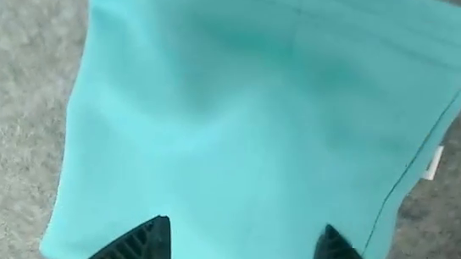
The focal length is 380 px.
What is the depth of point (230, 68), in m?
0.161
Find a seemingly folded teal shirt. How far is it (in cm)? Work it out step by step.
Position in the image: (241, 100)
Edges: (67, 111), (422, 175)
Apparent span = sqrt((422 - 67)**2 + (175 - 111)**2) = 361 px
Physical span ~ 16.5 cm
Distance = focal length * physical span / apparent span = 380 * 16.5 / 361 = 17.4 cm
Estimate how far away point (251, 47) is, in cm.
15.7
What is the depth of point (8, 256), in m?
0.217
